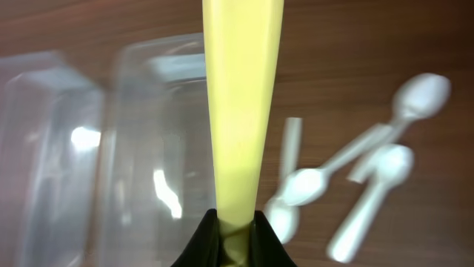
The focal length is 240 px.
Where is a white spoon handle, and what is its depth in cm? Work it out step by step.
Location: (363, 143)
Endpoints: (326, 169), (387, 125)
Span in the image = √((387 - 326)² + (169 - 125)²) = 75 px
True span ≈ 9.9 cm
Depth = focal length × true span / span in the image = 240 × 9.9 / 75 = 31.7 cm
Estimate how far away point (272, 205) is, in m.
0.316
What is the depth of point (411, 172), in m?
0.296
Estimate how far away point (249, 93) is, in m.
0.069
